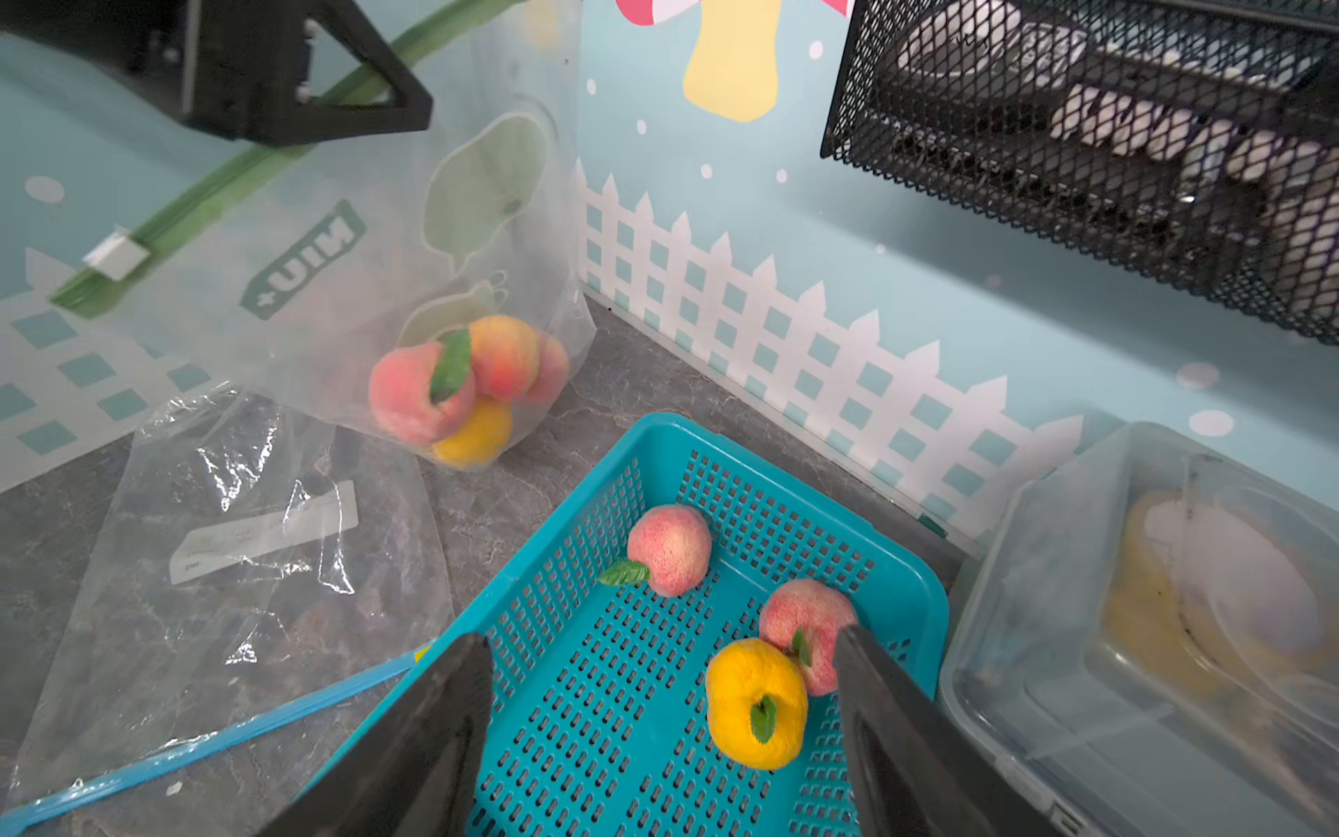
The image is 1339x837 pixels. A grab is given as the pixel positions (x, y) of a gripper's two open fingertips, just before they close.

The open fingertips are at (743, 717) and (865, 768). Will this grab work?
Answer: No

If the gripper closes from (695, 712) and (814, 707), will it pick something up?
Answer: Yes

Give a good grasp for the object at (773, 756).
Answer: [[713, 647], [801, 769]]

